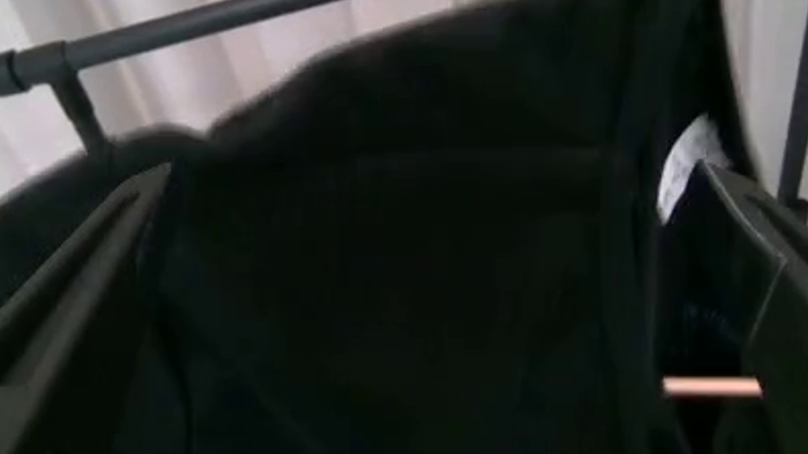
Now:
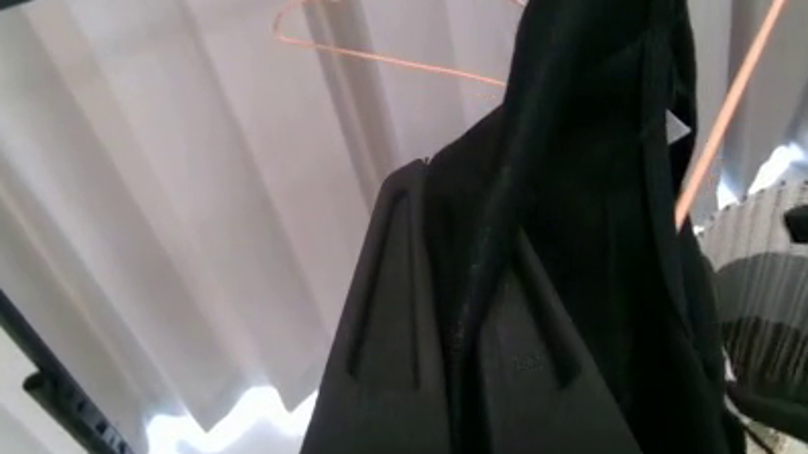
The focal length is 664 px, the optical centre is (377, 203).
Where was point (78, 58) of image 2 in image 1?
[253, 74]
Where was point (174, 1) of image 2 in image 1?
[344, 29]
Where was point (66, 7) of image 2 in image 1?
[250, 28]
